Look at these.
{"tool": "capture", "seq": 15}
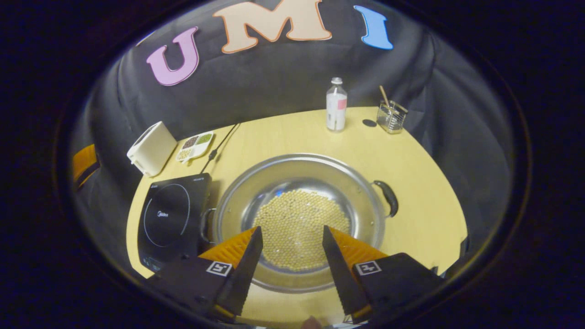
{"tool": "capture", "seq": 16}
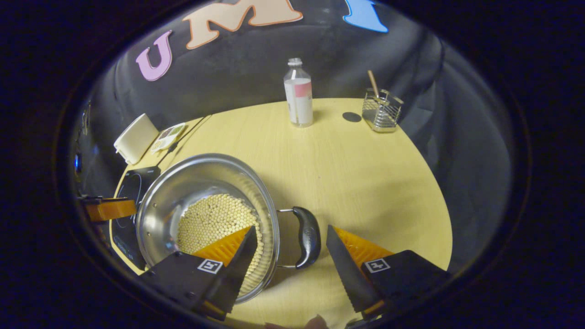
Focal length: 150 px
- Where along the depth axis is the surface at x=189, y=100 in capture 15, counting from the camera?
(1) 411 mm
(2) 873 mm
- (1)
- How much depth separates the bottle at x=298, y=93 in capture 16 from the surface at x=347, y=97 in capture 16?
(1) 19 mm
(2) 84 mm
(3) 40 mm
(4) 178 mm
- (4)
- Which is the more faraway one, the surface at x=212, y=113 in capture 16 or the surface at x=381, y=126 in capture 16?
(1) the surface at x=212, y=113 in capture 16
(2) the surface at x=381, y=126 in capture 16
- (1)
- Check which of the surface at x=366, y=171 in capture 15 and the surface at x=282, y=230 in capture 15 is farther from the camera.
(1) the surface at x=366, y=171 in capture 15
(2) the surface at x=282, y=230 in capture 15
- (1)
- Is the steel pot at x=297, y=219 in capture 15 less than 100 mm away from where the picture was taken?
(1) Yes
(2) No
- (2)
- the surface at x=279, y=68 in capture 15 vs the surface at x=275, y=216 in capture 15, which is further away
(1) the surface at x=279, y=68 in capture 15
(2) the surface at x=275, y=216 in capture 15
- (1)
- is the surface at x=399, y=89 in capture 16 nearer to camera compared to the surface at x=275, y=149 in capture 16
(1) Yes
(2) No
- (2)
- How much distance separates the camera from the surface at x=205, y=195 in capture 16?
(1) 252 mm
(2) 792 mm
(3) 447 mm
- (1)
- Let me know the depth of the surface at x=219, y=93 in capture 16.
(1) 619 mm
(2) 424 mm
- (2)
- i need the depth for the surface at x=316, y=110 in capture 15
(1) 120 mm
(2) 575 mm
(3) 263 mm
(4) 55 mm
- (2)
